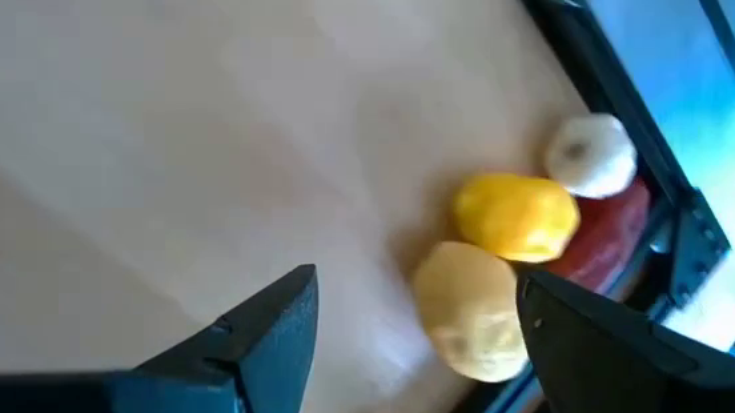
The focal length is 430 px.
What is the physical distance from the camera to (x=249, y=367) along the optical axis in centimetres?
6.3

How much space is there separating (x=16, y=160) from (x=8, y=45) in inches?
1.76

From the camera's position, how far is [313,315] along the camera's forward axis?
0.322ft

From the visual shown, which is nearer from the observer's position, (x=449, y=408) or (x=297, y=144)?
(x=297, y=144)

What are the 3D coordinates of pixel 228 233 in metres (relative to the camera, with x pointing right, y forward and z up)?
(-0.066, 0.208, -0.013)

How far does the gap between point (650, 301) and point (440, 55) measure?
0.710 ft

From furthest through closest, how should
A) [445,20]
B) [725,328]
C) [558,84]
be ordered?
[725,328] → [558,84] → [445,20]

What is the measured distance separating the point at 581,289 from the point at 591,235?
184 millimetres

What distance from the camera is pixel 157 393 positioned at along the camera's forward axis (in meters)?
0.043

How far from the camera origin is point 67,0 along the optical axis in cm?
17.6

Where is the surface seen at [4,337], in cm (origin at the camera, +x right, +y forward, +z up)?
(-15.3, 18.4, -5.6)

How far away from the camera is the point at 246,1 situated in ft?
0.648

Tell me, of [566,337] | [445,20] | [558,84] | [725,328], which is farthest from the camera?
[725,328]

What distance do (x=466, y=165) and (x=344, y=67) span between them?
8.7cm

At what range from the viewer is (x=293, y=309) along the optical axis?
8.1cm

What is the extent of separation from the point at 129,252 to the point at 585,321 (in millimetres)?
189

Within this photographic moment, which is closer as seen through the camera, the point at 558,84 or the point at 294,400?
the point at 294,400

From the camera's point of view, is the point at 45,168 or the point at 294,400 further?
the point at 45,168

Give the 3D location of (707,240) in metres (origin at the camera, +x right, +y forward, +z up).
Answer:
(0.231, 0.286, -0.023)

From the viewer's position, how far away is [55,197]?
184 mm

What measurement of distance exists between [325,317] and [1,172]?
0.154 m

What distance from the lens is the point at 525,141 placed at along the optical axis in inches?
10.04

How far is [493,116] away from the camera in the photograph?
24.6 cm
